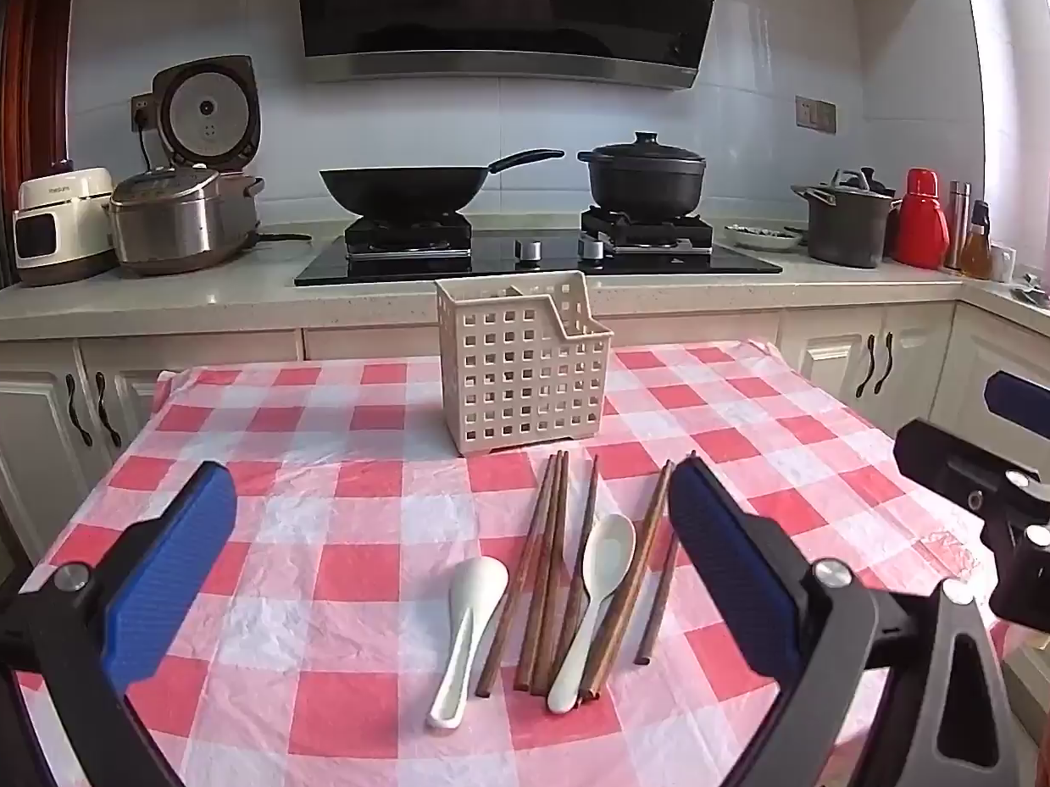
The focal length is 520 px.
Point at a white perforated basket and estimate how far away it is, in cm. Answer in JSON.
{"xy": [523, 345], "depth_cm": 44.3}
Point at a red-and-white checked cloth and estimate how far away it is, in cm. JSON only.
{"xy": [287, 701], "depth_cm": 22.0}
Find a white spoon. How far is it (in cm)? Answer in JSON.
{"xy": [608, 555], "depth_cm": 31.9}
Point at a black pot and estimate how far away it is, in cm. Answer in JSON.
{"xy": [646, 180], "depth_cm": 86.9}
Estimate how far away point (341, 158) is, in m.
1.185
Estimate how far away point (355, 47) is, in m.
1.002
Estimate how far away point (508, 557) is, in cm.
33.8
